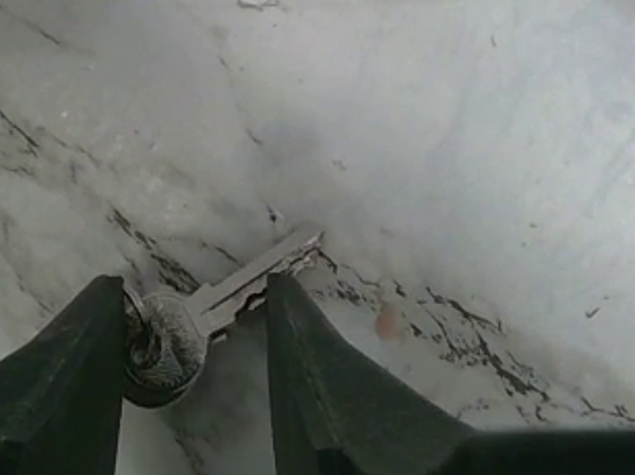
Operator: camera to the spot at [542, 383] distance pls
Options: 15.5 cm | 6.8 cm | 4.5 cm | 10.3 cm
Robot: 15.5 cm
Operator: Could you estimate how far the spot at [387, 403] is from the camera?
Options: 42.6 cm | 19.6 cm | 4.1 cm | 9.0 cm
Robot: 9.0 cm
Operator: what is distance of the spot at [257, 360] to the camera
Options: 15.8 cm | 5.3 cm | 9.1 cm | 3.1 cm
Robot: 15.8 cm
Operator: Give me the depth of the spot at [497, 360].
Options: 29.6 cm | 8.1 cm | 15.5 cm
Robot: 15.5 cm
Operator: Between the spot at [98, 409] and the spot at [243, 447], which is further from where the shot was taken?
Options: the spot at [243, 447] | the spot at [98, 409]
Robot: the spot at [243, 447]
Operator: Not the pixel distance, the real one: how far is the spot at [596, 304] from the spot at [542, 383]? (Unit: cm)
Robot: 1.7 cm
